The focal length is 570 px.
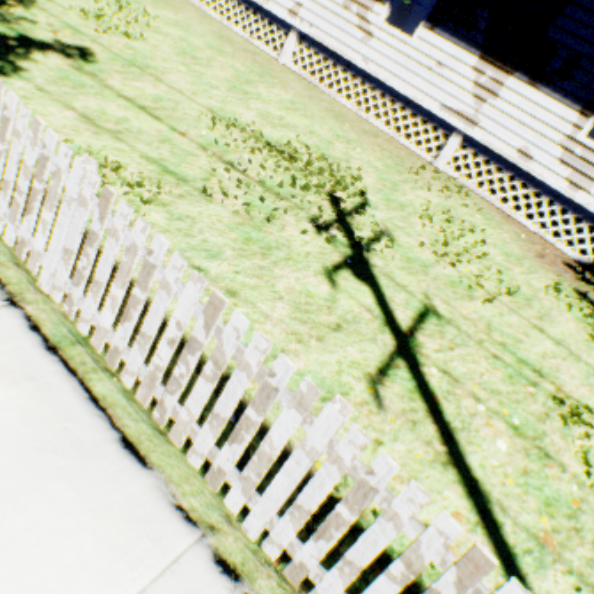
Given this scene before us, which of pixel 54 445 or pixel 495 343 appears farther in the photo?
pixel 495 343

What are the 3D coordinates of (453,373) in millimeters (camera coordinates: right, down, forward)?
(1709, 797, 6621)

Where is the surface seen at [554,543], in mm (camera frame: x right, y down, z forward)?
(2152, 2036, 5306)

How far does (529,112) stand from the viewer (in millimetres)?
11528

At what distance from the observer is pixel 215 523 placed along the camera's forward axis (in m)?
3.77

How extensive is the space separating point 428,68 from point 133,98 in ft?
22.9

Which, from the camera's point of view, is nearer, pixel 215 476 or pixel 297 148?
pixel 215 476

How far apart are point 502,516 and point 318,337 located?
86.9 inches

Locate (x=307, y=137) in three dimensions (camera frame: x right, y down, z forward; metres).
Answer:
(0.19, -3.11, 10.67)

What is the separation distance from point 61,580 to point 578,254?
11446mm

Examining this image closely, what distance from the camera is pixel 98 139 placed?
699cm

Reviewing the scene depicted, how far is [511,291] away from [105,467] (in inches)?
286

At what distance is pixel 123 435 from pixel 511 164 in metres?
10.6

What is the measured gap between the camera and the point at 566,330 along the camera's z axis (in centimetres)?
899

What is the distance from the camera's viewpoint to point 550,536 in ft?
17.5

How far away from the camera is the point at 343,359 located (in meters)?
5.88

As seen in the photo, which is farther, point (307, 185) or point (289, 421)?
point (307, 185)

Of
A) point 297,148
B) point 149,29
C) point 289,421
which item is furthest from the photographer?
point 149,29

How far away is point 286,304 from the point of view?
614cm

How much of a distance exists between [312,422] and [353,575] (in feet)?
2.88

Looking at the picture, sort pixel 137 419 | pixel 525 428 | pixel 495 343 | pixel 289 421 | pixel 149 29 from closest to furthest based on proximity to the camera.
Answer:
pixel 289 421 → pixel 137 419 → pixel 525 428 → pixel 495 343 → pixel 149 29

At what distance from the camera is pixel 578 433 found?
269 inches

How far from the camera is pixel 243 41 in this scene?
14.5m
